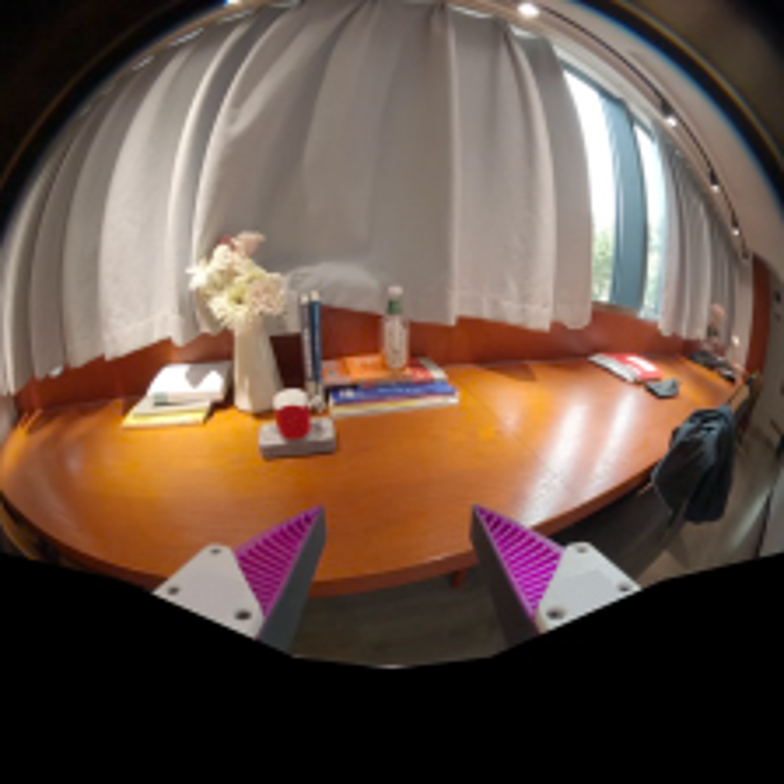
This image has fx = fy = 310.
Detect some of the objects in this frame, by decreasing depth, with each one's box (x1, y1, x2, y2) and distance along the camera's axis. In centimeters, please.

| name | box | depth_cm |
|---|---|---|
| book | [588, 354, 662, 385] | 88.4 |
| book | [322, 354, 448, 388] | 74.4 |
| clear bottle | [382, 287, 410, 371] | 68.0 |
| book | [329, 382, 455, 406] | 67.5 |
| book | [147, 360, 231, 402] | 65.7 |
| white vase | [234, 318, 284, 413] | 63.3 |
| book | [130, 396, 214, 416] | 59.5 |
| book | [122, 410, 210, 427] | 58.9 |
| grey box | [259, 416, 336, 458] | 52.2 |
| white flower | [186, 231, 287, 332] | 51.2 |
| red round object | [276, 406, 312, 441] | 49.1 |

